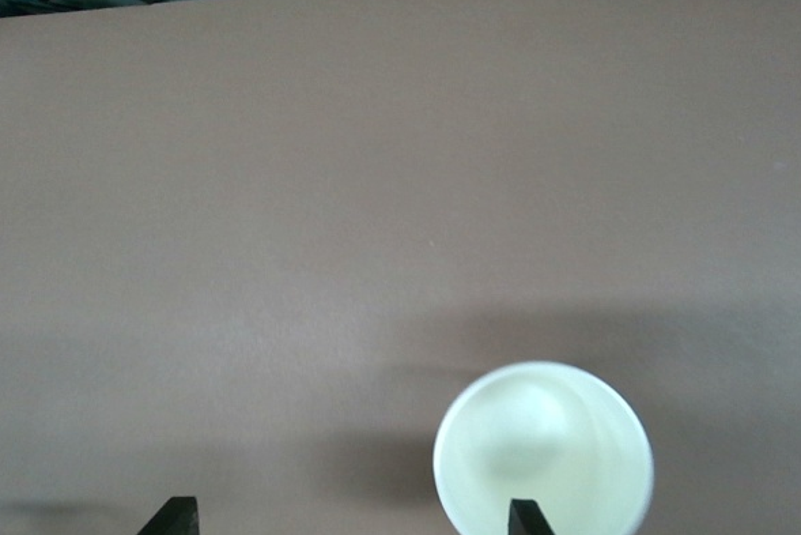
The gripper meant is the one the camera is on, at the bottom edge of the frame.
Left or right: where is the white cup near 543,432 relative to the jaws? Right.
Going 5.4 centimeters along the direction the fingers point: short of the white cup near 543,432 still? yes
